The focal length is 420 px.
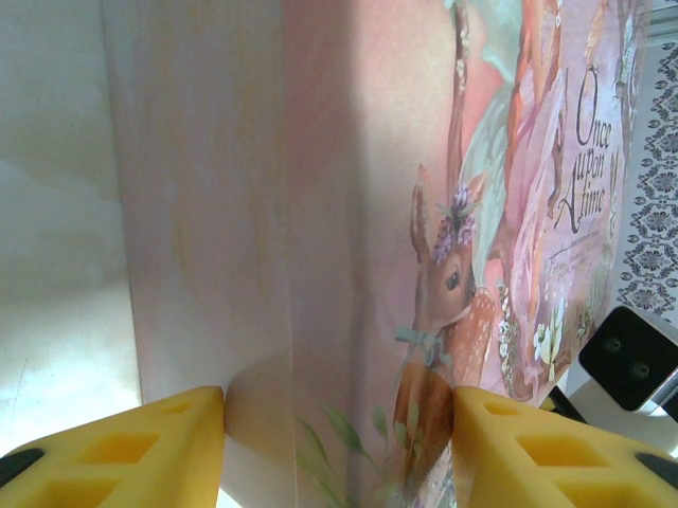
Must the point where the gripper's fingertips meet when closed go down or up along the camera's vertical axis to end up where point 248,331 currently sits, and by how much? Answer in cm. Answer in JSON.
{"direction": "up", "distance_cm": 2.1}

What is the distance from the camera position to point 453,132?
73mm

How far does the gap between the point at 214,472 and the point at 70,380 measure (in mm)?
55

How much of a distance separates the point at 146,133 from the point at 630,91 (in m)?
0.22

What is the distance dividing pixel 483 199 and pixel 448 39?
33 mm

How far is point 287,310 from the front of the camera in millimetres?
68

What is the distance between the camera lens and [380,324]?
0.07 m

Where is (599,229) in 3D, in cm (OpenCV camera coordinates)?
(12.3, -1.3, 19.0)

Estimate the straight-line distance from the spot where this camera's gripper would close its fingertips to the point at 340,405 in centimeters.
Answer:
3.0

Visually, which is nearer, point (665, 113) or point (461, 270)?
point (461, 270)

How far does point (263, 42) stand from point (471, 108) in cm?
3.9

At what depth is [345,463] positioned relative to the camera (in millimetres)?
67

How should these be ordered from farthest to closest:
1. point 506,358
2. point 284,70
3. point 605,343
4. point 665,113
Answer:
point 665,113
point 605,343
point 506,358
point 284,70

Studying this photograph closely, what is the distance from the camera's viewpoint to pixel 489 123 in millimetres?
84

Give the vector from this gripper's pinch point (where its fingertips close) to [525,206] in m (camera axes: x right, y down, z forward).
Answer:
(0.050, -0.048, 0.015)

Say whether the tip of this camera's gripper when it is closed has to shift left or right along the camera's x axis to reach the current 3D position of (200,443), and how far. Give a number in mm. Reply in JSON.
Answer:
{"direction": "left", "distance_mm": 25}

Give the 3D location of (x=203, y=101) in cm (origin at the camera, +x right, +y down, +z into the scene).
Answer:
(-2.4, -2.9, 7.6)

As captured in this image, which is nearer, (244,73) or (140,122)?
(244,73)

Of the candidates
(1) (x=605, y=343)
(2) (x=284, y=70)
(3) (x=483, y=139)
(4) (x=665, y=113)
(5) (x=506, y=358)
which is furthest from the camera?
(4) (x=665, y=113)

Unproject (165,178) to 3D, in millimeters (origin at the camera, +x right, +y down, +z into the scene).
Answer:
(-37, -17, 91)

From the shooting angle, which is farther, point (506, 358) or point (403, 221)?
point (506, 358)

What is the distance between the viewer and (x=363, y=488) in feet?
0.23

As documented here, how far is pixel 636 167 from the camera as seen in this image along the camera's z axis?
2.120 feet

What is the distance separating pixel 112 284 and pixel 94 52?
6.0cm

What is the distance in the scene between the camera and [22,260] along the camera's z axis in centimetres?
9.9

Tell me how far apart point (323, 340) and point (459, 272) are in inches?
1.31

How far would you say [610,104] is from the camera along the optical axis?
0.550 feet
